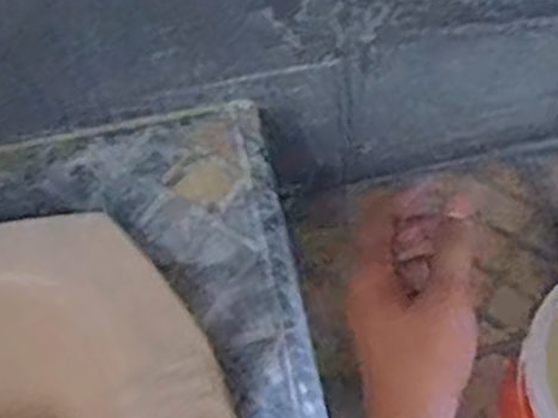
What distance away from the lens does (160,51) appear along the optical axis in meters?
0.682

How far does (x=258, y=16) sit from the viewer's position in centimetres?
66.7

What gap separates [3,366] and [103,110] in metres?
0.230

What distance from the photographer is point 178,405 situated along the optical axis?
613mm

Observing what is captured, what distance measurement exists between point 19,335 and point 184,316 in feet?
0.703

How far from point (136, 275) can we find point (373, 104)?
285 mm

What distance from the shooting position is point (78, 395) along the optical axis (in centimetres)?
79.7

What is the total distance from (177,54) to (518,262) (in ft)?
1.372

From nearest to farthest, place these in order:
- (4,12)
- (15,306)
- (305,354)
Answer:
(4,12), (305,354), (15,306)

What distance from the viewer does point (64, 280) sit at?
663 mm

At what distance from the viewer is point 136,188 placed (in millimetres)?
723

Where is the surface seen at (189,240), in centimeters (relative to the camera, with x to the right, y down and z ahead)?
(-6.9, 2.4, 70.7)

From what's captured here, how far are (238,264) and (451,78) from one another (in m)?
0.266

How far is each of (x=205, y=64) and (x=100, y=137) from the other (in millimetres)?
111

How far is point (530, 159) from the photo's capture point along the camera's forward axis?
0.928 metres

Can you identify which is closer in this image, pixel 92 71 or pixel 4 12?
pixel 4 12

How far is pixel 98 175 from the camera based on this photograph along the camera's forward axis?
73.0cm

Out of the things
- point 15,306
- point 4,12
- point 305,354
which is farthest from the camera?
point 15,306

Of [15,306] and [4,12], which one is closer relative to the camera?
[4,12]

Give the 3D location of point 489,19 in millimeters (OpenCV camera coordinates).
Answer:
(174, -157, 728)

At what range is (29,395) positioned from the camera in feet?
2.534

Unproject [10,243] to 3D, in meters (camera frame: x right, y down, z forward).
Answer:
(-0.192, 0.025, 0.663)
